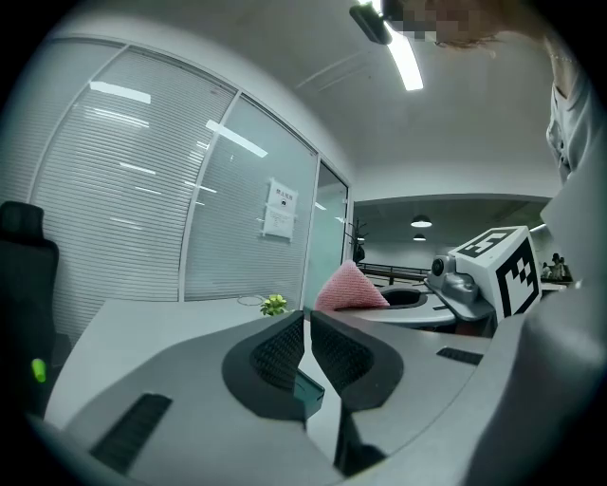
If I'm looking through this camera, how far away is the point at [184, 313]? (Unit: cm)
Roughly 53.5 centimeters.

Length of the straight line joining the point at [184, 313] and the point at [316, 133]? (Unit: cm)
Roughly 212.9 centimeters.

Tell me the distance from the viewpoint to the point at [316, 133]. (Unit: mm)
Roughly 1554 millimeters.

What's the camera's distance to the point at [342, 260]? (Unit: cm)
Roughly 219.6 centimeters.

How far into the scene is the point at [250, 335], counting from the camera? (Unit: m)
Roughly 0.066 meters.

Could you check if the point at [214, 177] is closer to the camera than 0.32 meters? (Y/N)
N.

